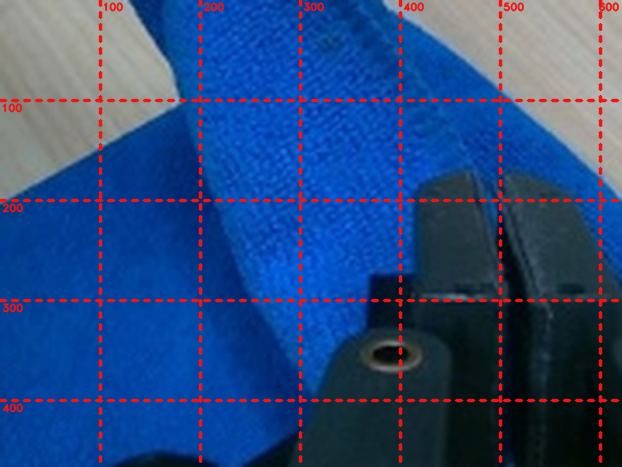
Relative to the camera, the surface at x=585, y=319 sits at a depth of 3 inches.
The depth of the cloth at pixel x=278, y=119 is 5 inches.
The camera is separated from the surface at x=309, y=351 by 5 inches.
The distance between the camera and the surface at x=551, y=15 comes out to 9 inches.
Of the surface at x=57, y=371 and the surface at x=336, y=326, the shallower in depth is the surface at x=336, y=326.
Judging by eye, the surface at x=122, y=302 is 8 inches from the camera.
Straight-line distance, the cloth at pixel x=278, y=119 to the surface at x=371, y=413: 3 inches.
